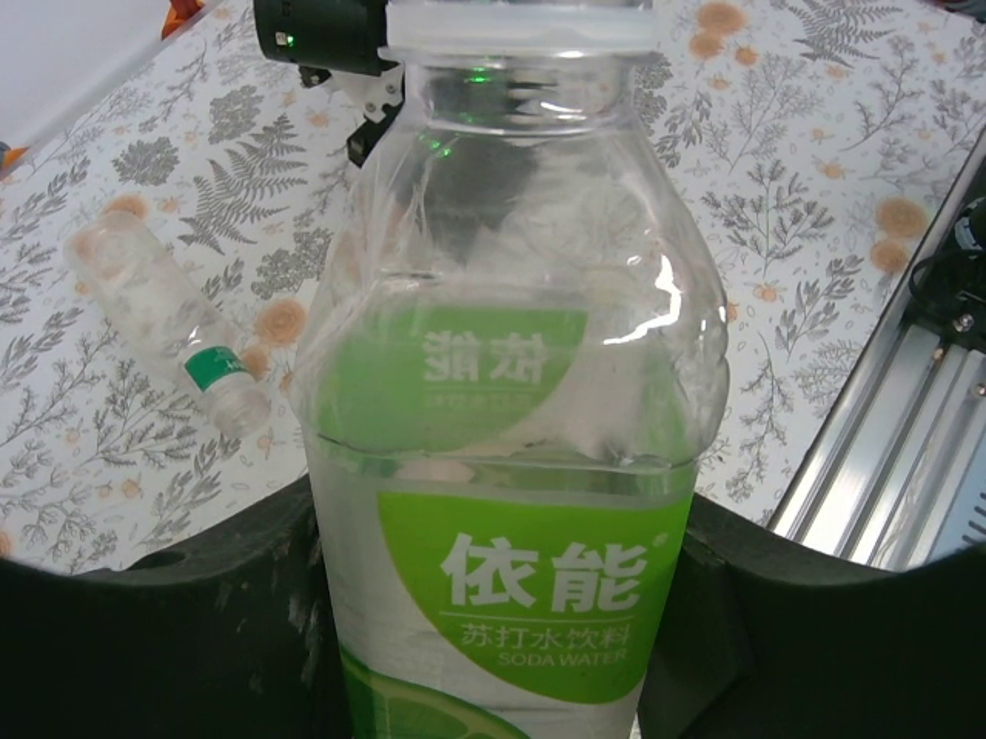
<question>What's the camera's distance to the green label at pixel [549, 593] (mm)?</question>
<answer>84 mm</answer>
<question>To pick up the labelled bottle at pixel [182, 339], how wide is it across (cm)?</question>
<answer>6.2 cm</answer>
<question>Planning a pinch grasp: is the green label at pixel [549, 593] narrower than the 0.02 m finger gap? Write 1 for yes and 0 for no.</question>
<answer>0</answer>
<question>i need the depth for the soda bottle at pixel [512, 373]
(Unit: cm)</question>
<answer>7.9 cm</answer>
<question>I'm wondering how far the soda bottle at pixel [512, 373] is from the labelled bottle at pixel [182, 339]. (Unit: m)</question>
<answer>0.402 m</answer>
